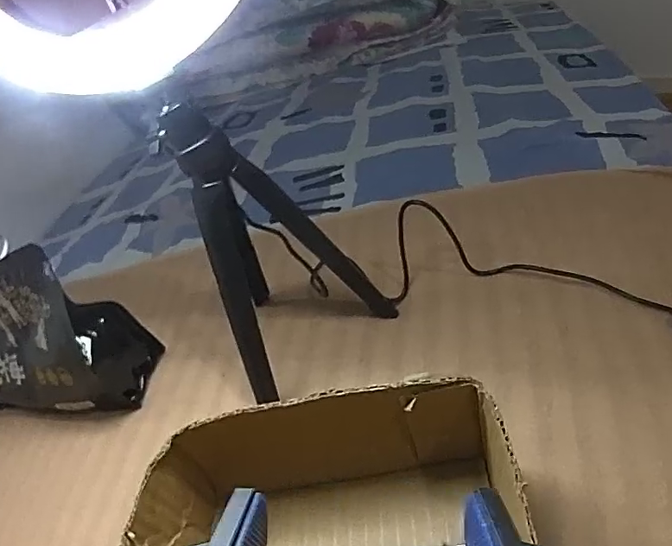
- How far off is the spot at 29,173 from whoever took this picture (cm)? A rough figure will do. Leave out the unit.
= 86
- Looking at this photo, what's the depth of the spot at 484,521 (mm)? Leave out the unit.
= 97
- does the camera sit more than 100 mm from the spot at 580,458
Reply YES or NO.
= YES
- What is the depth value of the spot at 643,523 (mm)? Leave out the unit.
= 200
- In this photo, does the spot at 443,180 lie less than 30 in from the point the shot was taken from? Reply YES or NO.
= YES
